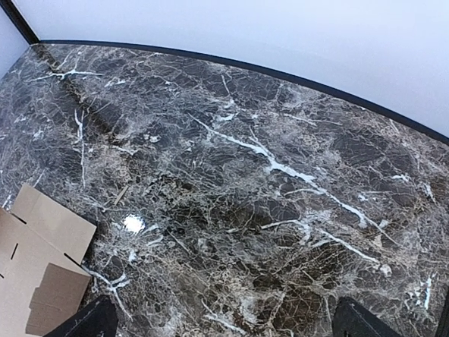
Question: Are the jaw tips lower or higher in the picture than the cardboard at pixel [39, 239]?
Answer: lower

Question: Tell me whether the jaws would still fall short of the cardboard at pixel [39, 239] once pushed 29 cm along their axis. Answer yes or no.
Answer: no

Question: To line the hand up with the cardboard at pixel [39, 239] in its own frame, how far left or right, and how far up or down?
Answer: left by 28.0 cm, then down by 12.6 cm

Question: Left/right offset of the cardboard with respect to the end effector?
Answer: left by 28.0 cm

